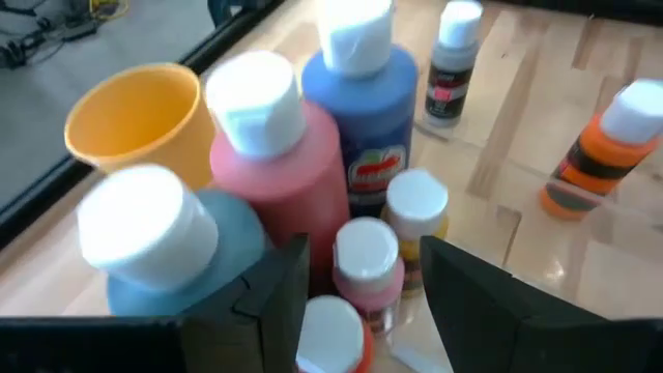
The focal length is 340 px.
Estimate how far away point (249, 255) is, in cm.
9.7
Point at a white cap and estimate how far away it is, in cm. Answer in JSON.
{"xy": [148, 233], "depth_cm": 7.5}
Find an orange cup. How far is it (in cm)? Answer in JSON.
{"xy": [139, 120], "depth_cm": 23.4}
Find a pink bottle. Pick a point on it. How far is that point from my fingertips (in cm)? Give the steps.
Where the fingertips would meet: at (365, 248), depth ≈ 11.0 cm
Pink bottle: at (275, 156), depth ≈ 11.1 cm
Ahead = object depth - fingertip depth = 11.1 - 11.0 = 0.1 cm
Right of the fingertips ≈ -3.0 cm
Down from the fingertips ≈ -3.0 cm
Straight-line distance = √(ahead² + right² + down²) = √(0.1² + (-3.0)² + (-3.0)²) = 4.2 cm
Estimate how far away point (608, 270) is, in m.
0.22
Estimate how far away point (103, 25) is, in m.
2.29
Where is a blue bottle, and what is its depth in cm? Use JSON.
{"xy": [173, 239], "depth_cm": 7.6}
